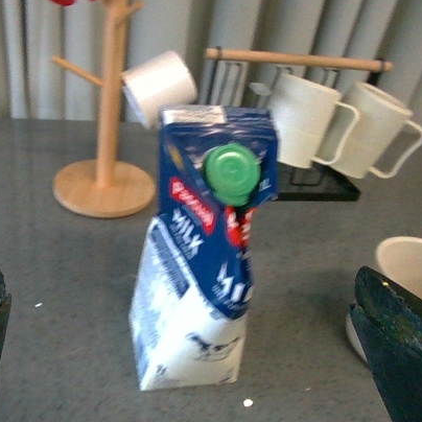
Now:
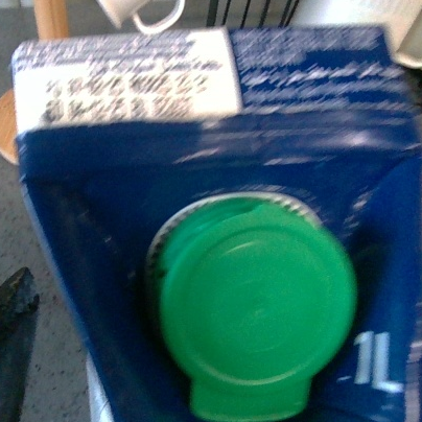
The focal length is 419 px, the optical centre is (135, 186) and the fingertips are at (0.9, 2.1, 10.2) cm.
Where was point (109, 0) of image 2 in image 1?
[145, 106]
